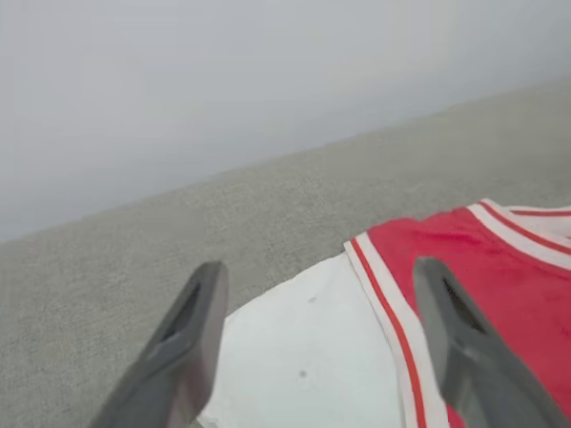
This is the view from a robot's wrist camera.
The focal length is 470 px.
**Question:** Tell me the distance between the camera and the pale wall at (98, 46).
**Answer:** 387 millimeters

**Question:** How far is the pale wall at (98, 46) away from the spot at (367, 89)?
**Answer:** 251 millimeters

**Question:** Figure out the depth difference between the spot at (178, 181) and the closer spot at (59, 15)
**Answer:** 117 millimeters

**Question:** How much distance separates the camera from the spot at (562, 250)?
**Answer:** 260 millimeters

**Question:** What's the camera-distance offset of the spot at (8, 34) beyond the spot at (76, 338)?
**Answer:** 91 millimeters

**Question:** Depth estimate for the spot at (367, 89), please.
**Answer:** 477 millimeters

**Question:** How far off is the spot at (8, 34) from the spot at (59, 15)?
**Answer:** 41 millimeters

**Question:** Distance of the spot at (546, 203) from the lens?
**Answer:** 309 millimeters

